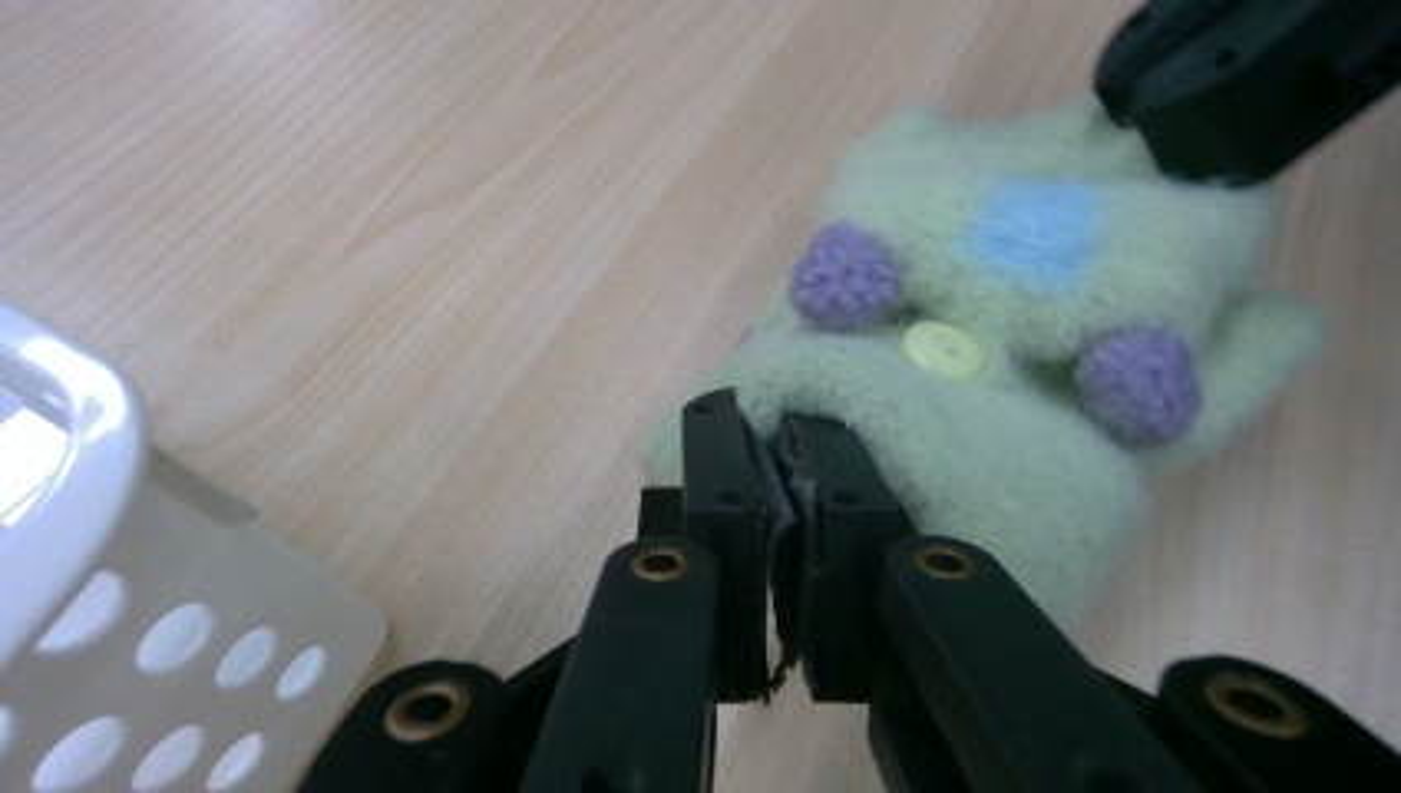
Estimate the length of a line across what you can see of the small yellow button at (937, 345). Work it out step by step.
Physical span ≈ 1.1 cm
Edges: (906, 330), (982, 369)
Apparent span = √((982 − 906)² + (369 − 330)²) = 85 px
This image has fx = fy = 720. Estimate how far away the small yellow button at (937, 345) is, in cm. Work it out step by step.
Distance from the camera = focal length × physical span ÷ apparent span = 720 × 1.1 ÷ 85 = 9.3 cm
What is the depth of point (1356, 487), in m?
0.141
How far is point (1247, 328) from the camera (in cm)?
9.4
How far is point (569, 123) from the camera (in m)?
0.218
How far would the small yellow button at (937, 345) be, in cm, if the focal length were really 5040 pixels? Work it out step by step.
Distance from the camera = focal length × physical span ÷ apparent span = 5040 × 1.1 ÷ 85 = 65.2 cm
